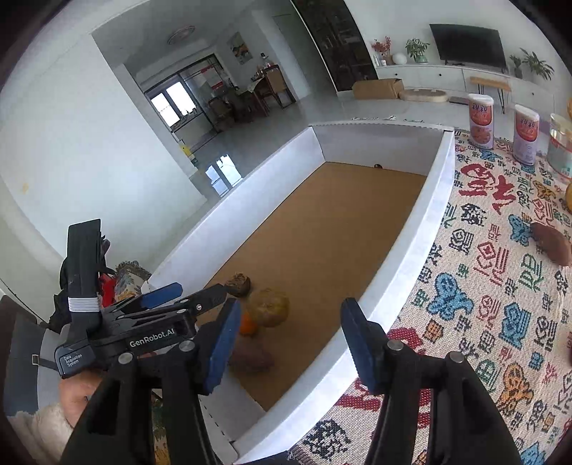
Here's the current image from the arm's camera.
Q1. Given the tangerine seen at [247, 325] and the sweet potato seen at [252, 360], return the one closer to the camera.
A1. Should be the sweet potato.

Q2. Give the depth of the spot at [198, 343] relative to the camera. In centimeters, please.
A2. 7.8 cm or so.

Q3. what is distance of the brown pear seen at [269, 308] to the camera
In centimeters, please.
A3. Roughly 25.9 cm from the viewpoint.

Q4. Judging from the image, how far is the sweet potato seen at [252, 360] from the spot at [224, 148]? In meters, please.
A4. About 3.672 m apart.

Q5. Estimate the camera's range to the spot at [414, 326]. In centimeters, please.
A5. I'd estimate 20.2 cm.

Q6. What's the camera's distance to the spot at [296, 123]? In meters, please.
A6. I'd say 2.603 m.

